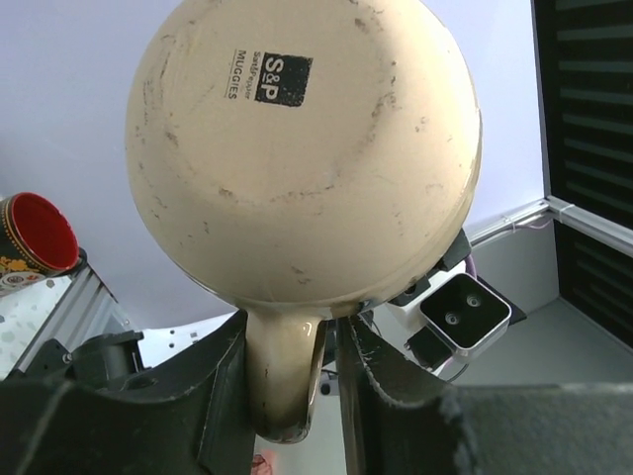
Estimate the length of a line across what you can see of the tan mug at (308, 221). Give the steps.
Physical span: about 8.1 cm
Edge pixels: (143, 221), (463, 221)
Span in the image = 463 - 143 = 320 px
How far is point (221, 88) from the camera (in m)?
0.088
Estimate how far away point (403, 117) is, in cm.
8.7
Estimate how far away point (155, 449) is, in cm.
4.8
